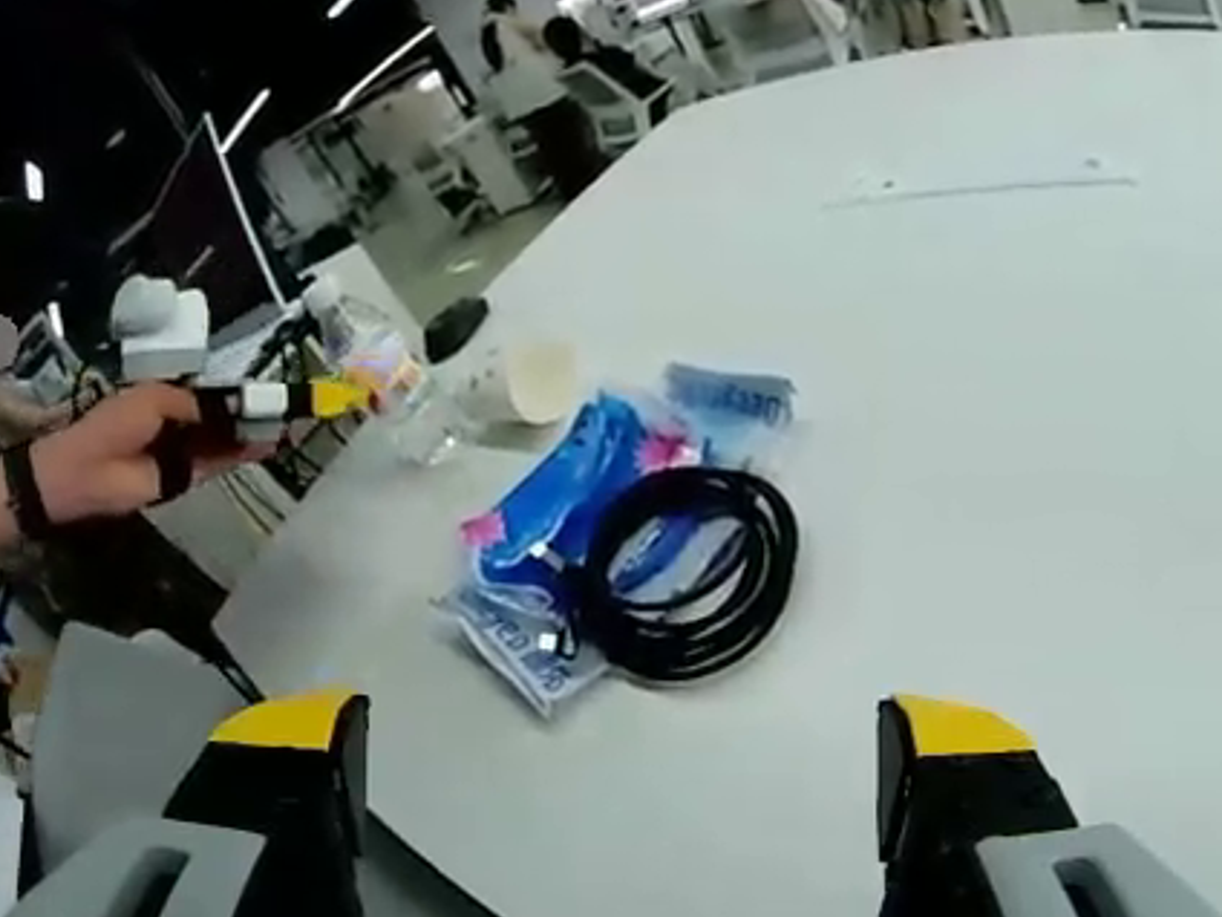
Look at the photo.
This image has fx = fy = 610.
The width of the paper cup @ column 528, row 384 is 2.2 inches.
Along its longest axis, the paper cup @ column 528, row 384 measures 3.3 inches.
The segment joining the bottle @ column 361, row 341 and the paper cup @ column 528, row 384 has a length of 5.2 inches.
